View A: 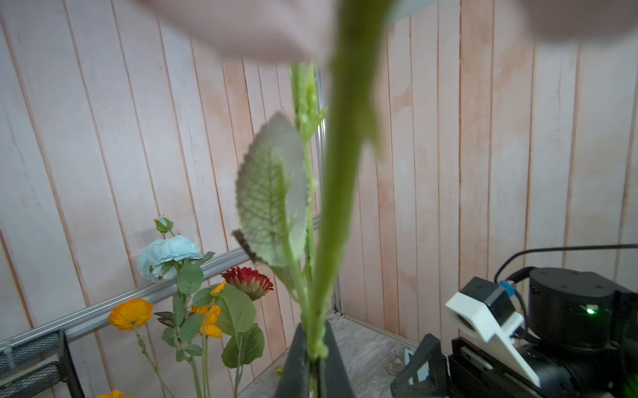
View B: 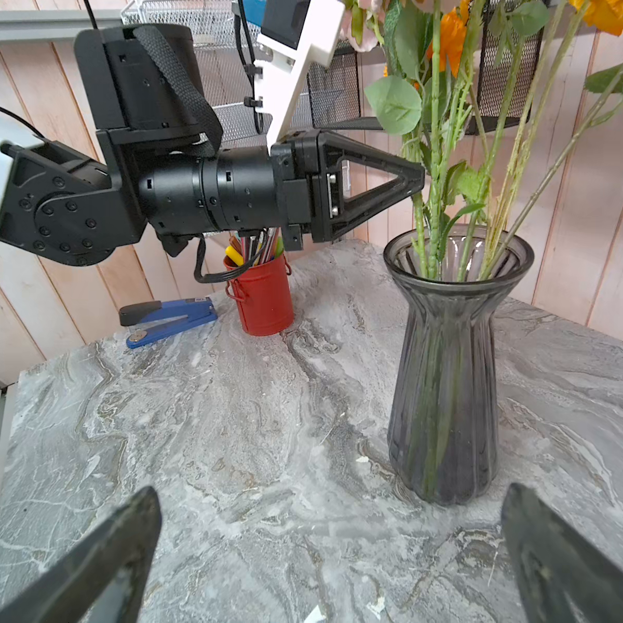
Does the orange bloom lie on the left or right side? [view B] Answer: right
